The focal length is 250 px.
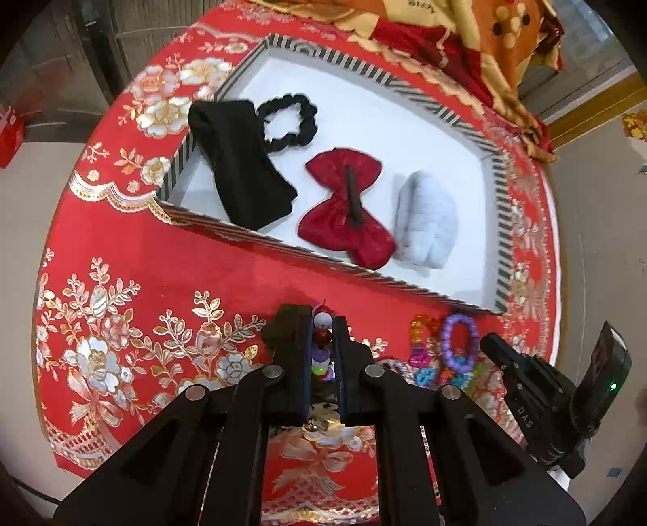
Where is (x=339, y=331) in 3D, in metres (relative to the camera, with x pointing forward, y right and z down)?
(0.105, 0.008, 0.029)

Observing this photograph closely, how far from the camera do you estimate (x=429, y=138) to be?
25.6 centimetres

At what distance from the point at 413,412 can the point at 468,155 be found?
1.124 ft

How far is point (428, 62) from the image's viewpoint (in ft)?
0.987

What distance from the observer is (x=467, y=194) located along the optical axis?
260 mm

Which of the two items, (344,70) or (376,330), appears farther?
(344,70)

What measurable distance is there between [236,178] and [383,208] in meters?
0.132

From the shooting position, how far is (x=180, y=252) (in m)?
0.168

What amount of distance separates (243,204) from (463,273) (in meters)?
0.227

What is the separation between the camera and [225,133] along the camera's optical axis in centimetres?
14.0

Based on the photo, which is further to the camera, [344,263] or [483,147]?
[483,147]

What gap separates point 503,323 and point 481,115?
0.362 meters

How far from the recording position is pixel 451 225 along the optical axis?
0.192m

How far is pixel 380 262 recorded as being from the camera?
7.64 inches

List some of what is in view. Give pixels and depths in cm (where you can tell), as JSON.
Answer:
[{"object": "black headband", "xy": [239, 161], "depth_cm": 14.9}, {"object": "pale fluffy band", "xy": [425, 218]}, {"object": "red bow", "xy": [344, 206], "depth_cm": 19.1}, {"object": "black scrunchie", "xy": [289, 121], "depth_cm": 20.7}, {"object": "shallow tray", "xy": [502, 226], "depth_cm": 24.0}]

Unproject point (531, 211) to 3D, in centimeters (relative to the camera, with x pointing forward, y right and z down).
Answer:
(32.4, 38.3, -9.8)

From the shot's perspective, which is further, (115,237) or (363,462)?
(363,462)

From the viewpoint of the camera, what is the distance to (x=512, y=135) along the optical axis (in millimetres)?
359
